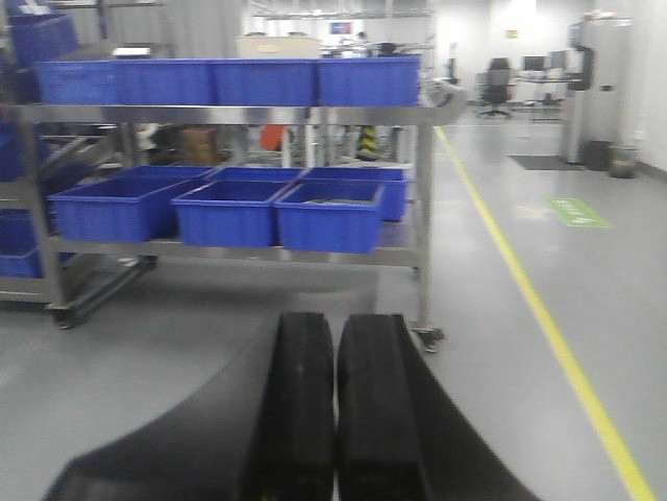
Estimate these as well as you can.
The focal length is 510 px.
the spot at pixel <309, 170> to the spot at pixel <573, 374> depth separation - 0.6 metres.
the spot at pixel <24, 375> to the spot at pixel <180, 412> depth separation - 1.7 metres.
the spot at pixel <43, 47> to the spot at pixel <34, 415> depth separation - 0.4 metres.
Euclidean the spot at pixel <573, 374>–the spot at pixel <43, 47> - 2.2 metres.
spatial distance the spot at pixel <34, 415> to the spot at pixel <180, 412> - 1.8 metres.
